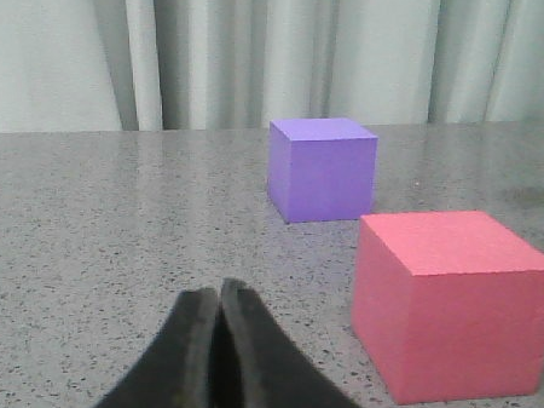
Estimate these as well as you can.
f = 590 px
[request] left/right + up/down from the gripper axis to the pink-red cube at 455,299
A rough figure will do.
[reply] 9 centimetres right, 5 centimetres down.
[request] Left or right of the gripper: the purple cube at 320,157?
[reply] Right.
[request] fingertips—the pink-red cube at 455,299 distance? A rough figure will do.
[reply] ~15 centimetres.
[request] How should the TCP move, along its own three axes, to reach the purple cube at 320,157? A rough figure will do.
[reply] 8 centimetres right, 5 centimetres down, 29 centimetres forward.
